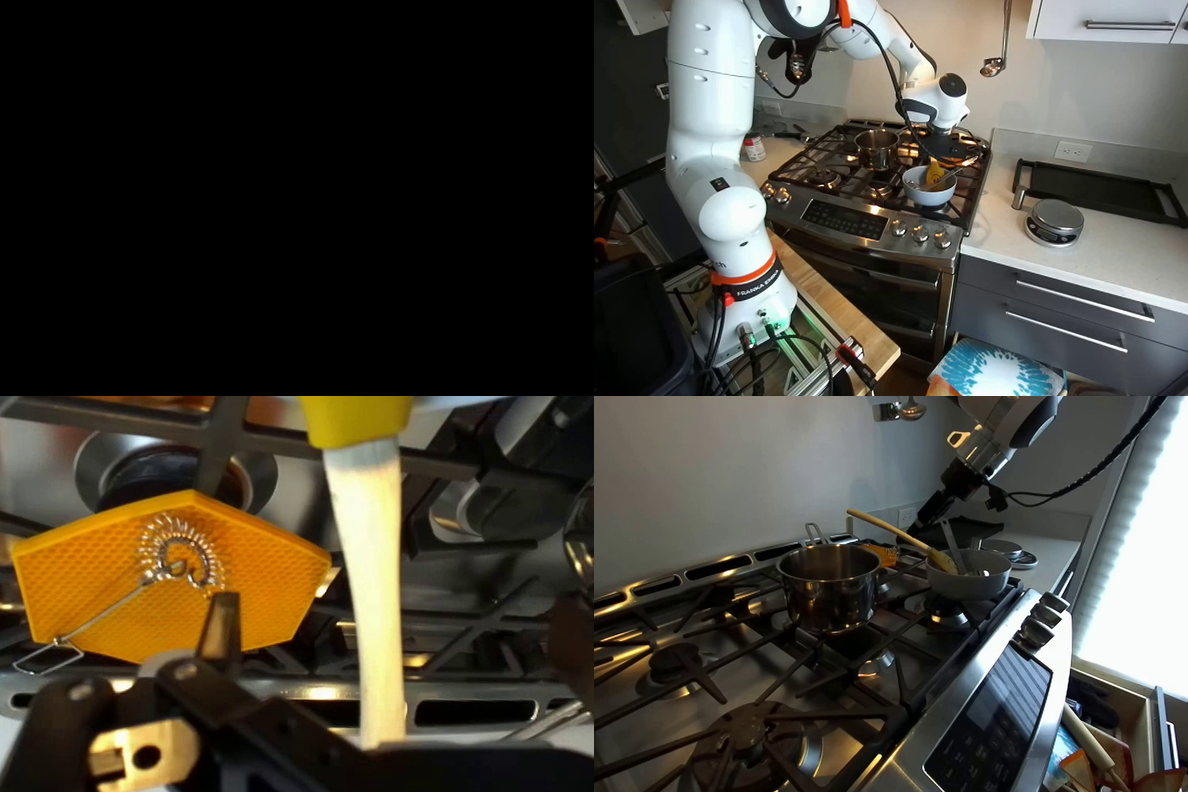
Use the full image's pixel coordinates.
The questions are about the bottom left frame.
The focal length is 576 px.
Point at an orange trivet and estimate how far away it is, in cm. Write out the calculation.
Pixel: (106, 602)
Edge pixels: (21, 592), (329, 557)
Apparent span = sqrt((329 - 21)**2 + (592 - 557)**2) = 310 px
True span ~ 16.7 cm
Distance from the camera = focal length * true span / apparent span = 576 * 16.7 / 310 = 31.0 cm
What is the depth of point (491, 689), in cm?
51.9
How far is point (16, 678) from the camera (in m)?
0.411
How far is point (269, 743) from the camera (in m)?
0.087
